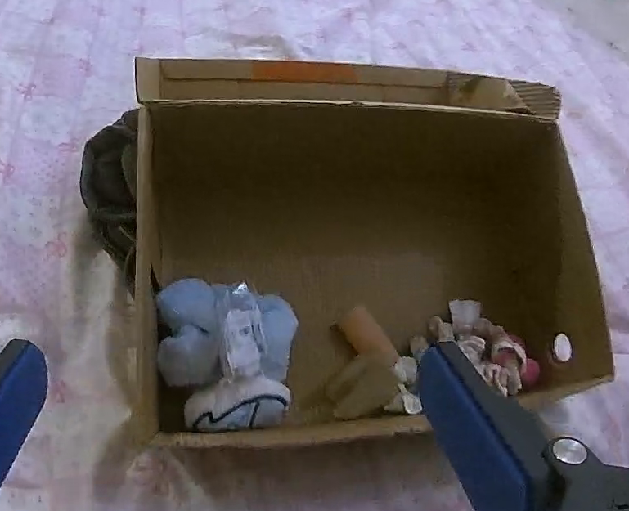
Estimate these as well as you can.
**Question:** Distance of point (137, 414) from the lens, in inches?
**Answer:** I'd estimate 8.3 inches.

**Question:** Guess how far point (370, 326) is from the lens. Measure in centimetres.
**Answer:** Approximately 34.5 centimetres.

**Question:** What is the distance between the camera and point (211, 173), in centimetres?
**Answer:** Approximately 34.6 centimetres.

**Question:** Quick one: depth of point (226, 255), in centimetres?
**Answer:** I'd say 35.2 centimetres.

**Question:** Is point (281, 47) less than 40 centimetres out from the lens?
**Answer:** No

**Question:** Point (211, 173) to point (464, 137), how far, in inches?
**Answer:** 7.1 inches or so.

